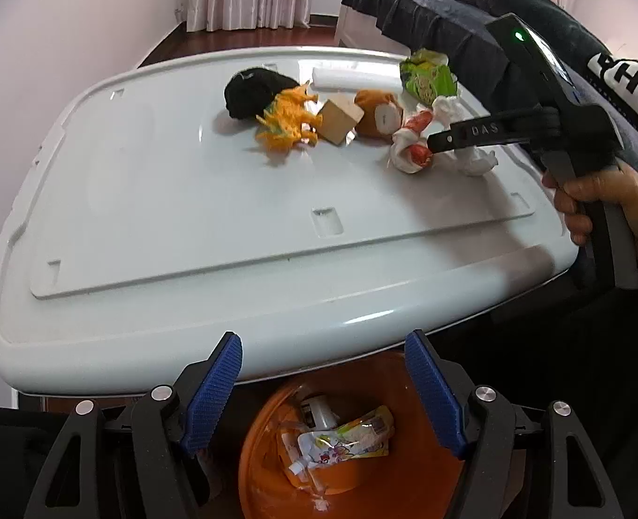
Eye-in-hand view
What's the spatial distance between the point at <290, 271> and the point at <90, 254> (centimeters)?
15.8 centimetres
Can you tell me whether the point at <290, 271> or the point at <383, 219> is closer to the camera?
the point at <290, 271>
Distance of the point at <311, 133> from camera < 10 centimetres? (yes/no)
no
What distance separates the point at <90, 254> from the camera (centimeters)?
17.0 centimetres
